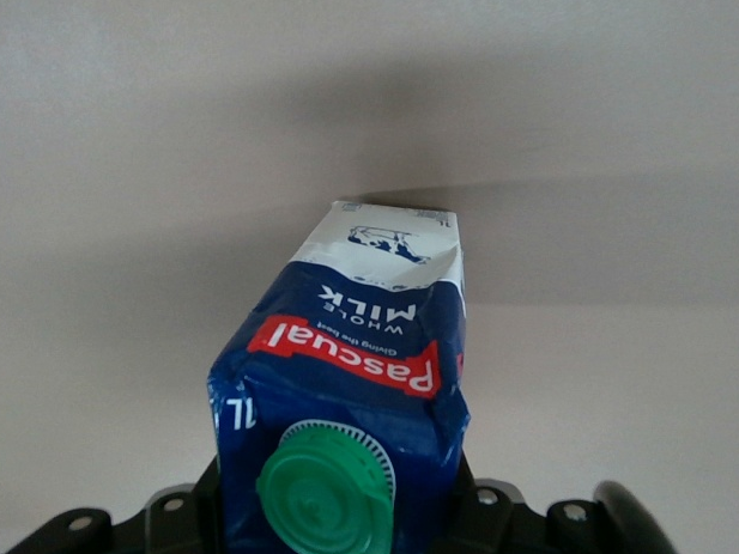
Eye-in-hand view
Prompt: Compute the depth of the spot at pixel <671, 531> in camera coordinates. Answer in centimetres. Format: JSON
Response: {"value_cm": 38.9}

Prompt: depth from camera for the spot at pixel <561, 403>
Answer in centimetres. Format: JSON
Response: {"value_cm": 34.6}

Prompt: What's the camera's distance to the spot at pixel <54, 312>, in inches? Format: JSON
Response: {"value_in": 15.9}

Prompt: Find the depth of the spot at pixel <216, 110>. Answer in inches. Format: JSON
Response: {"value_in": 11.4}

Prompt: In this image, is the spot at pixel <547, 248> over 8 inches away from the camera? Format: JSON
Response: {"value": true}

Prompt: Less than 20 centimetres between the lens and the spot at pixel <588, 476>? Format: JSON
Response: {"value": false}

